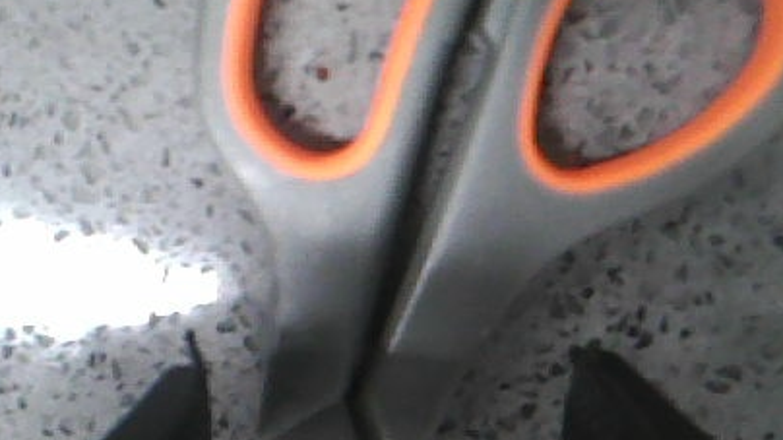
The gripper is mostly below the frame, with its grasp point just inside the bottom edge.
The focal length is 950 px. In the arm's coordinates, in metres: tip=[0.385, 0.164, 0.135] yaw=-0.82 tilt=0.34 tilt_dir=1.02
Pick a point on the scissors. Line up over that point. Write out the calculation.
Scissors: pixel (406, 97)
Spot straight below the gripper: (405, 401)
Error right in the image ≈ 0.001 m
Error up in the image ≈ 0.041 m
Image right, in the arm's axes = (cos(yaw), sin(yaw)) = (cos(-0.82), sin(-0.82)) = (0.682, -0.731)
Image up, in the arm's axes = (-sin(yaw), cos(yaw)) = (0.731, 0.682)
Move = error right × image right + error up × image up = 0.001 × (0.682, -0.731) + 0.041 × (0.731, 0.682) = (0.031, 0.027) m
New position = tip + move = (0.385, 0.164) + (0.031, 0.027) = (0.416, 0.191) m
Length of the move = √(0.031² + 0.027²) = 0.041 m
Lined up before moving (within 0.02 m)? 0.041 ≥ 0.02, so no
